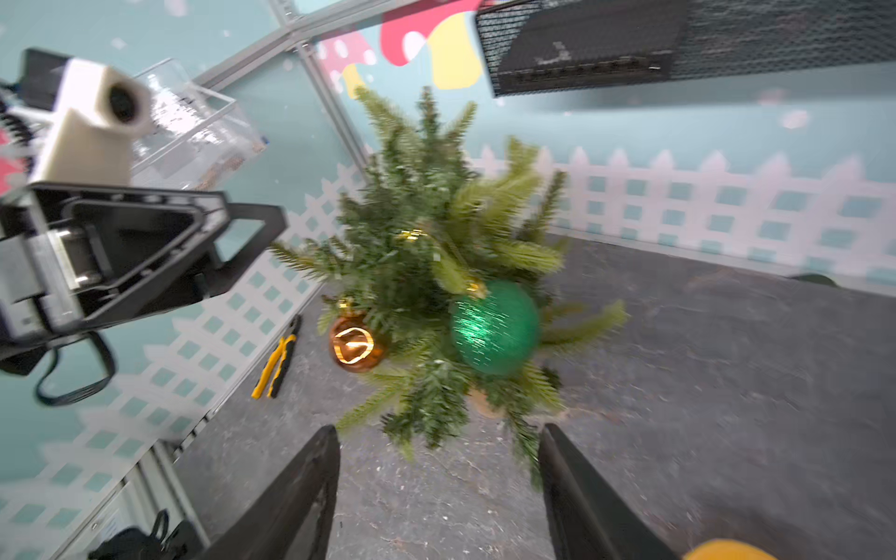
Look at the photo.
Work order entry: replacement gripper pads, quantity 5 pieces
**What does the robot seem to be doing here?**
Decorating a small Christmas tree

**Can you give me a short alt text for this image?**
A small artificial Christmas tree with ornaments stands on a grey surface in front of a robot gripper.

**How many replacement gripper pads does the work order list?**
5 pieces

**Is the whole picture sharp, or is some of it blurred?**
Some of it is blurred, including parts of the tree and the robot arm on the left.

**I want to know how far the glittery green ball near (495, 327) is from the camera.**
About 19.1 centimetres.

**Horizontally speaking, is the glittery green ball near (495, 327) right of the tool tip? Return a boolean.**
true

